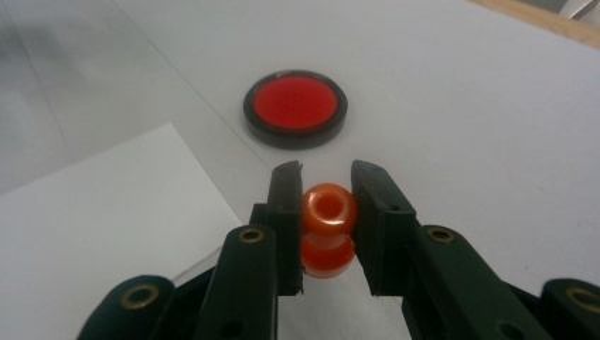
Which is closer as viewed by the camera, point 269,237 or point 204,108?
point 269,237

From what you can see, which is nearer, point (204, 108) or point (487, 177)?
point (487, 177)

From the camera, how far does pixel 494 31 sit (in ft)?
0.943

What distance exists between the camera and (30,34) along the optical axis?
0.285 m

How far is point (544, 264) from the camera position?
0.147 metres

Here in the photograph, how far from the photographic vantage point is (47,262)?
0.149m

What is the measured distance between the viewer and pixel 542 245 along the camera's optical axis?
0.153 m

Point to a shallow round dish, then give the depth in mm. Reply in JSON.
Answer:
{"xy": [295, 108], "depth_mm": 201}

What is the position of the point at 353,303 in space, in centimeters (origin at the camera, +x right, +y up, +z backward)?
(2.4, -6.0, -13.6)

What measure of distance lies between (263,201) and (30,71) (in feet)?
0.774

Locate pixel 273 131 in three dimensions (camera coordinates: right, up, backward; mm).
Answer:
(-16, 23, -187)

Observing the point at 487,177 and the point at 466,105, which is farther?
the point at 466,105

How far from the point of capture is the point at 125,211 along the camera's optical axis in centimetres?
16.7

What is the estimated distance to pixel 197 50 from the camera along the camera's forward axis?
0.884 feet

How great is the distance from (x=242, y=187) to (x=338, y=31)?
192 millimetres

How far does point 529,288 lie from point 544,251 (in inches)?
0.93

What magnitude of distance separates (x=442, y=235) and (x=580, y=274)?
12.8 centimetres

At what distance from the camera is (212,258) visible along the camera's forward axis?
0.150 m
